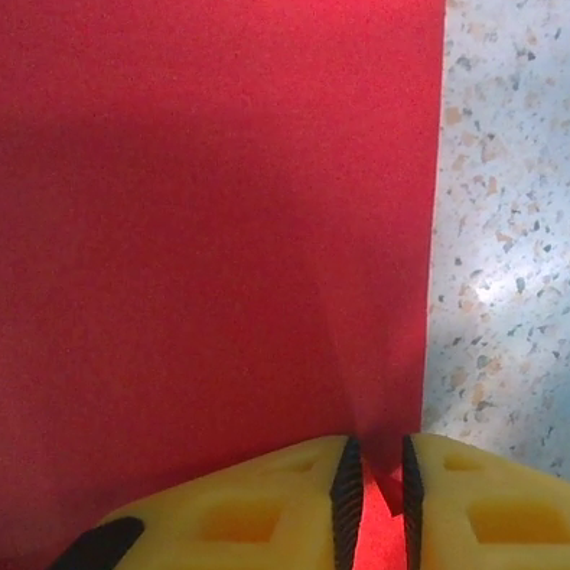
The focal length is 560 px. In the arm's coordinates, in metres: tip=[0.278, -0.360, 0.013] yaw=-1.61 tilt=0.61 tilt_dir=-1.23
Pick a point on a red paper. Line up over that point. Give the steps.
Red paper: at (175, 110)
Spot straight below the gripper: (374, 458)
Error right in the image: about -0.027 m
Error up in the image: about 0.057 m
Image right, in the arm's axes = (cos(yaw), sin(yaw)) = (cos(-1.61), sin(-1.61)) = (-0.039, -0.999)
Image up, in the arm's axes = (-sin(yaw), cos(yaw)) = (0.999, -0.039)
Move = error right * image right + error up * image up = -0.027 * (-0.039, -0.999) + 0.057 * (0.999, -0.039) = (0.058, 0.025) m
New position = tip + move = (0.278, -0.360) + (0.058, 0.025) = (0.336, -0.335) m
Distance to move = sqrt(0.058^2 + 0.025^2) = 0.063 m
Lined up before moving (within 0.02 m)? 0.063 >= 0.02, so no
